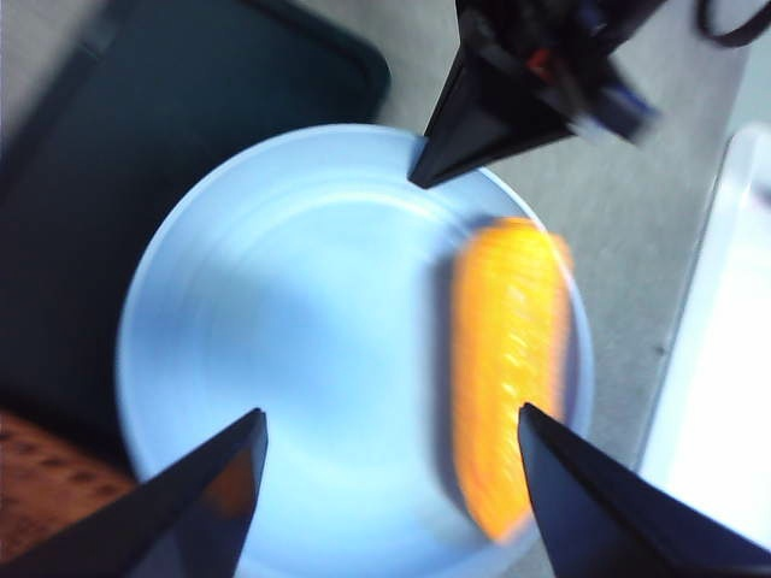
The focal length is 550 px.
> I need to center on the plate @ <302, 326>. Shift left or right?
a) right
b) left
b) left
> What distance separates the plate @ <302, 326> from the camera?
a) 24 centimetres
b) 49 centimetres
a) 24 centimetres
> Needed: the hand-frame displacement taking the fingertips to the black tray @ <146, 145>.
a) right by 14 centimetres; up by 4 centimetres; forward by 20 centimetres
b) right by 14 centimetres; down by 4 centimetres; forward by 20 centimetres
c) left by 14 centimetres; down by 4 centimetres; forward by 20 centimetres
d) left by 14 centimetres; up by 4 centimetres; forward by 20 centimetres
d) left by 14 centimetres; up by 4 centimetres; forward by 20 centimetres
